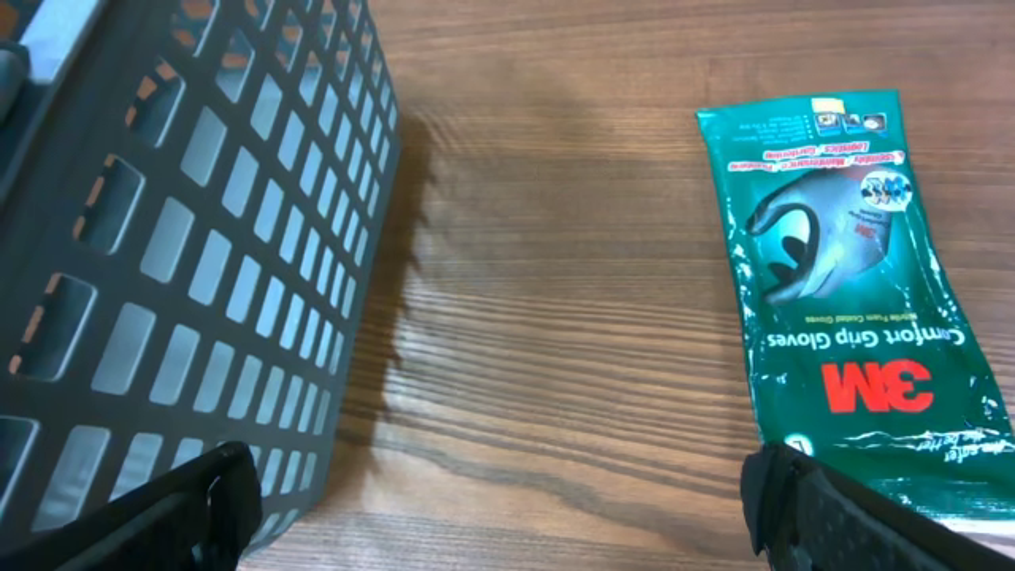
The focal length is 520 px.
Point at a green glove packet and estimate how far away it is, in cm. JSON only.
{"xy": [857, 319], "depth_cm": 31.8}
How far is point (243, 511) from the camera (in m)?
0.091
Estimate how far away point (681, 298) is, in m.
0.355
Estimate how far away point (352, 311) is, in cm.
34.2
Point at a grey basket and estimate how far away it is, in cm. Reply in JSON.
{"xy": [176, 238], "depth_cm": 17.1}
